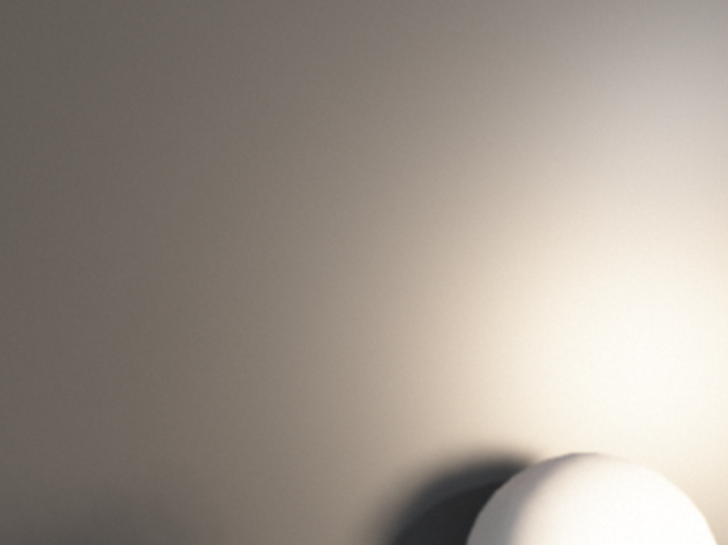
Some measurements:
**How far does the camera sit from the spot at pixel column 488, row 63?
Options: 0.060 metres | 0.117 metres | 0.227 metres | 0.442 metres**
0.227 metres

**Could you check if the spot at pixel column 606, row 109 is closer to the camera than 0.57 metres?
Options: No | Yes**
Yes

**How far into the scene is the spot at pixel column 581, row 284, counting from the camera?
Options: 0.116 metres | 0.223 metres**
0.223 metres

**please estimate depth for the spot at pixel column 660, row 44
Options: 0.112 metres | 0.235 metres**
0.235 metres

